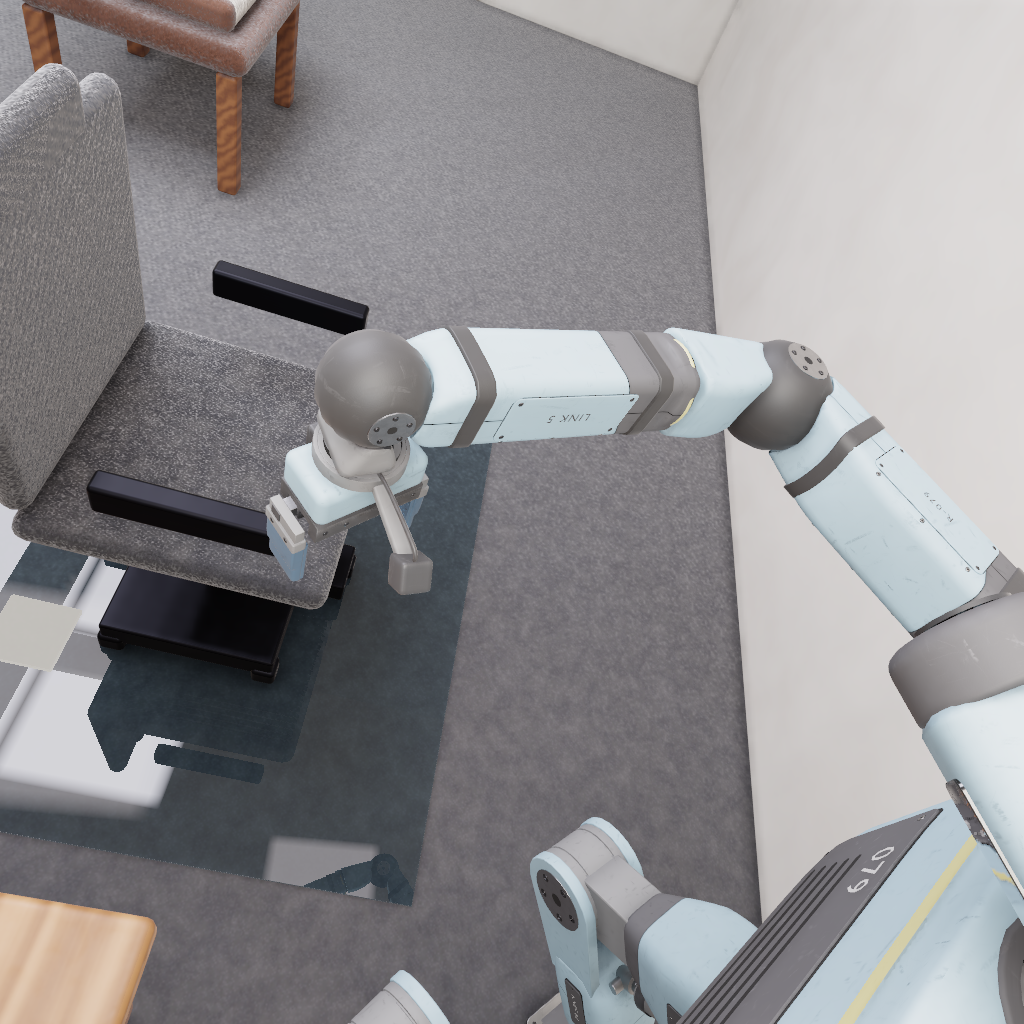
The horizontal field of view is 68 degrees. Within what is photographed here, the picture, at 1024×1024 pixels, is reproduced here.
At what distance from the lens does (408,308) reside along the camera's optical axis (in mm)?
2401

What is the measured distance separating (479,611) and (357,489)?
134.9 cm

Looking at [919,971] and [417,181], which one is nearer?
[919,971]

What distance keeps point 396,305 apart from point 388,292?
6.0 centimetres

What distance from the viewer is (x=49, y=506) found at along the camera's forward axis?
3.967 feet

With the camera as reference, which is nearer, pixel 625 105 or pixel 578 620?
pixel 578 620

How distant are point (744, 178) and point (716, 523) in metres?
1.521

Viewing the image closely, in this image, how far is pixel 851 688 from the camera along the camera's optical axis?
5.084 ft

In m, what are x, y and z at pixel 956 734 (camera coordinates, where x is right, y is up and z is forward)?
(0.193, -0.097, 0.332)

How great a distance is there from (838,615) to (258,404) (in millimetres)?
1278

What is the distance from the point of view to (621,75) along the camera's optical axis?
383.1cm

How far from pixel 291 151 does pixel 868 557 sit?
8.654 feet

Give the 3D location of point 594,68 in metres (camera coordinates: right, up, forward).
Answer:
(0.409, 2.198, 3.785)

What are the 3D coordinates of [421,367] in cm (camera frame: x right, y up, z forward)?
(-5.8, 9.3, 49.2)

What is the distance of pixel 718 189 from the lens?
3224mm

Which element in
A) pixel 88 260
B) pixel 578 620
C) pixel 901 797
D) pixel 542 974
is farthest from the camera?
pixel 578 620

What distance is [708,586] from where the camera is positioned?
2118 mm

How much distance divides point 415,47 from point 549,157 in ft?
2.765

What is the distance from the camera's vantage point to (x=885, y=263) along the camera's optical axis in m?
1.843

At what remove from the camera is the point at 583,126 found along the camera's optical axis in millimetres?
3412

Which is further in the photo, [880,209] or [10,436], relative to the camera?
[880,209]

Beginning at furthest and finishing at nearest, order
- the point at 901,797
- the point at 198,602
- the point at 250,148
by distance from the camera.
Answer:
1. the point at 250,148
2. the point at 198,602
3. the point at 901,797

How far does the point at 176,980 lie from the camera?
1289 millimetres
